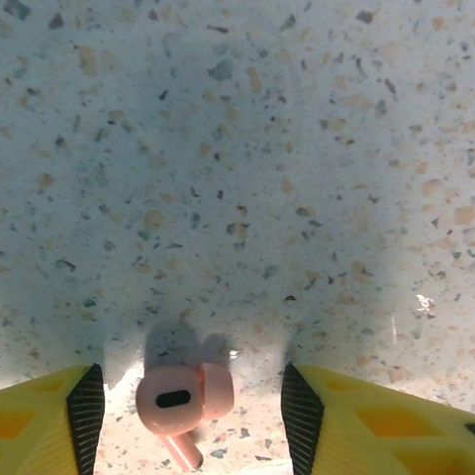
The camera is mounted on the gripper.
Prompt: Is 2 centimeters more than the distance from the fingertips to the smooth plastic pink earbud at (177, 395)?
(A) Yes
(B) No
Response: A

